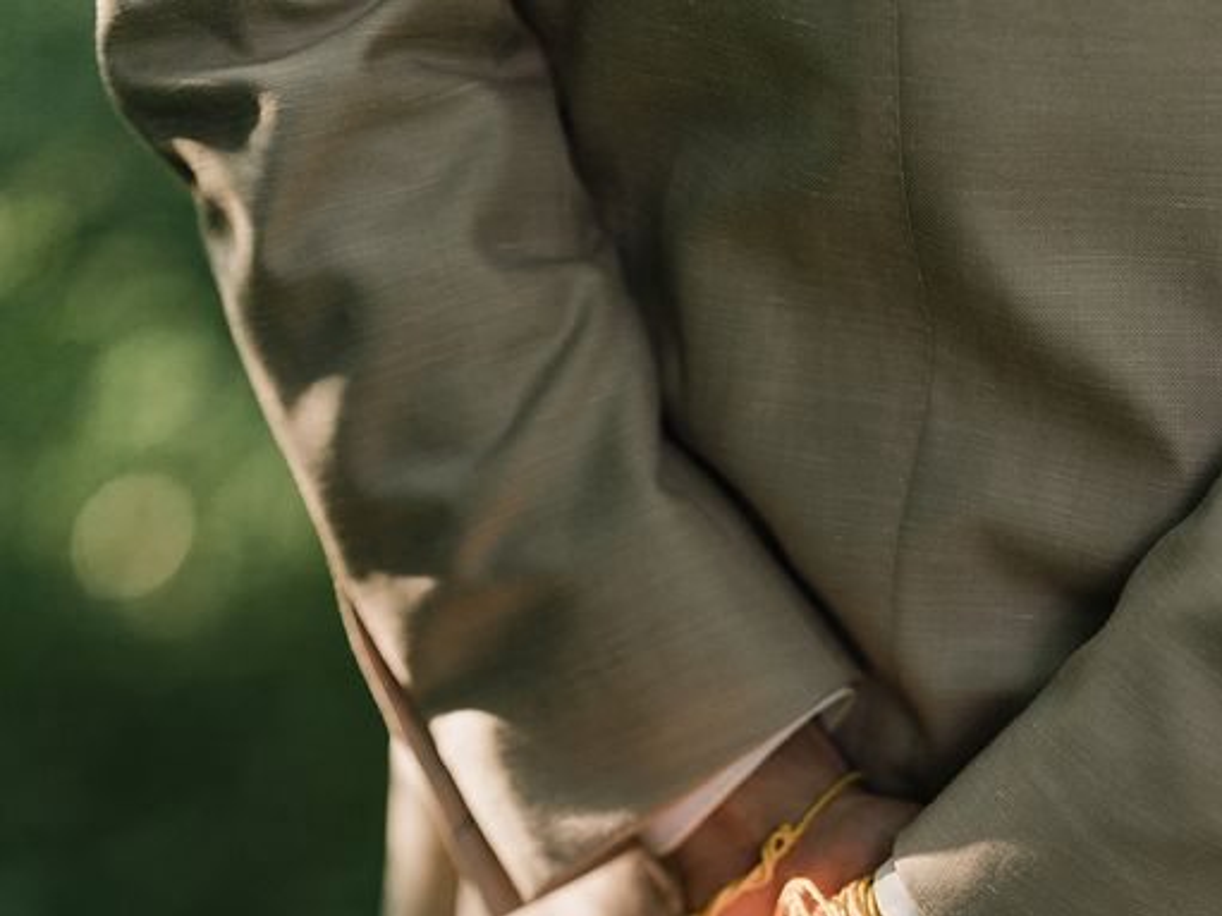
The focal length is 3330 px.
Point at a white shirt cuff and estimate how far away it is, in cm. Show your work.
Pixel: (721, 785)
Opposite edges: (644, 845), (850, 687)
Apparent size = √((850 − 644)² + (845 − 687)²) = 260 px
Physical size ≈ 8.0 cm
Distance from the camera = focal length × physical size ÷ apparent size = 3330 × 8.0 ÷ 260 = 102.5 cm
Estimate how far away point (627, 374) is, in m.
1.016
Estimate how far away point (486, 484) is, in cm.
99.1
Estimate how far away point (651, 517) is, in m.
1.000
